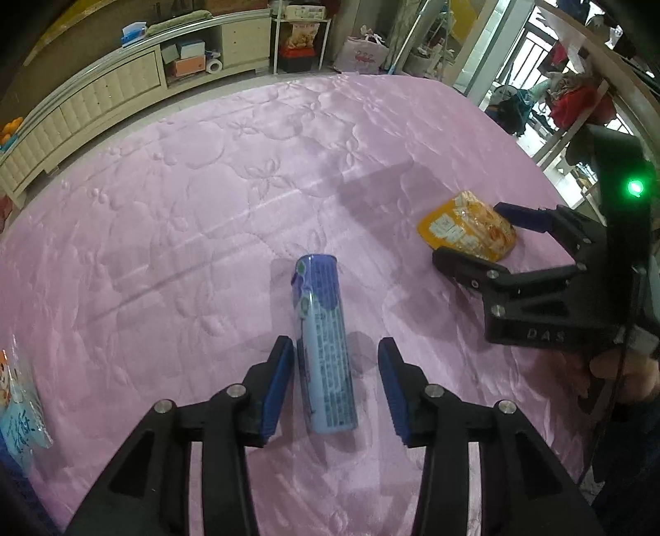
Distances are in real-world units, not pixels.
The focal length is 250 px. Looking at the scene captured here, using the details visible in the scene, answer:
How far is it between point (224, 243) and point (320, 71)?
153.6 cm

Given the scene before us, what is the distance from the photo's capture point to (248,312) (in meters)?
0.13

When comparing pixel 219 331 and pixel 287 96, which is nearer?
pixel 219 331

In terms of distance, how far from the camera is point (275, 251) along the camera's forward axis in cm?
14.5

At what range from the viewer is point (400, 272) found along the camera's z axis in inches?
5.98

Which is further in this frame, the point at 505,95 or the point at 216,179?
the point at 505,95

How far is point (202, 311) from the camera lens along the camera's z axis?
4.87 inches

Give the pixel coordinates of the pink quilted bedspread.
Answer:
(206, 198)

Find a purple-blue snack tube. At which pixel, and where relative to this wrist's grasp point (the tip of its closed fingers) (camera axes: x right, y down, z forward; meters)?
(324, 342), offset (-0.004, -0.005, -0.021)

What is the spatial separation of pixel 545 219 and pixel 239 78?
4.958 ft

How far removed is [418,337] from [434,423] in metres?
0.07

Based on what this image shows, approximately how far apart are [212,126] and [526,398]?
34.5 centimetres

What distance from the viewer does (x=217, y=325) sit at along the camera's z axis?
122 millimetres

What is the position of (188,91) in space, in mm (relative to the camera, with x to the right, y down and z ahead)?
(-773, -980, 902)

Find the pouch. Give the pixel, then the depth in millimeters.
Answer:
(466, 233), 168 millimeters

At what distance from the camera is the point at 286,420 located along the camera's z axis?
0.357 feet

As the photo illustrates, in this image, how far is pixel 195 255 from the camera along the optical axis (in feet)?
0.45

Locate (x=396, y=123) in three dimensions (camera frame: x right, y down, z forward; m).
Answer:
(0.066, -0.161, 0.225)

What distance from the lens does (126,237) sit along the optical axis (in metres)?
0.13

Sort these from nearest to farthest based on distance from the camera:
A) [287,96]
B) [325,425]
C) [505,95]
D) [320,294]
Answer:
[325,425], [320,294], [287,96], [505,95]
